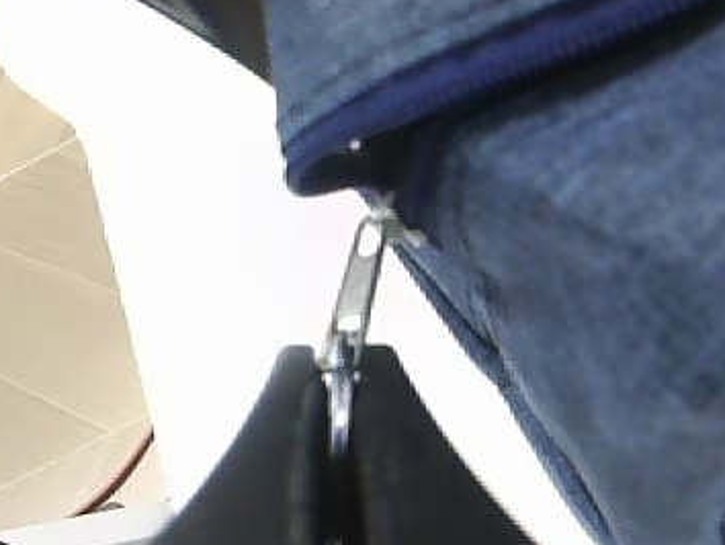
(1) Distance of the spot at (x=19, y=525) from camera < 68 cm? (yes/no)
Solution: no
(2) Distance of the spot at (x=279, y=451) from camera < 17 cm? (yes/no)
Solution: yes
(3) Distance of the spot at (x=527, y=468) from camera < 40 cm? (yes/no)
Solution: yes
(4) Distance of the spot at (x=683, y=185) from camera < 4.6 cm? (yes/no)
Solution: no
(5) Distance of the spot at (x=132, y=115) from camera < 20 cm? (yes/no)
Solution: no
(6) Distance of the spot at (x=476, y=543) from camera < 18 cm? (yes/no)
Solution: yes
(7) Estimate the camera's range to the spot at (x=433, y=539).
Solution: 8.0 cm
